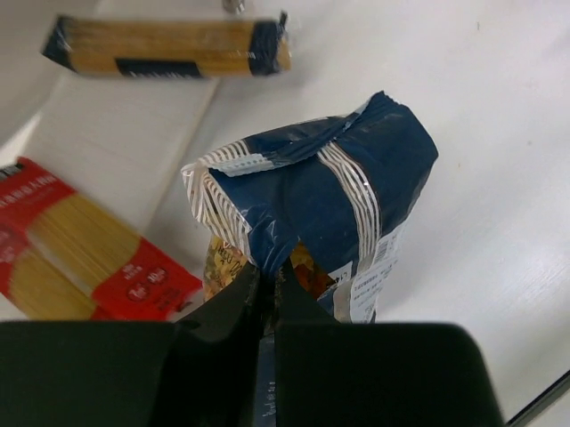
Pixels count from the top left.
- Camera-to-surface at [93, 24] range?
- roughly 40.1 cm
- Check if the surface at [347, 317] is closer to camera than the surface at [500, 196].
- yes
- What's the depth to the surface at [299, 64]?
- roughly 46.4 cm
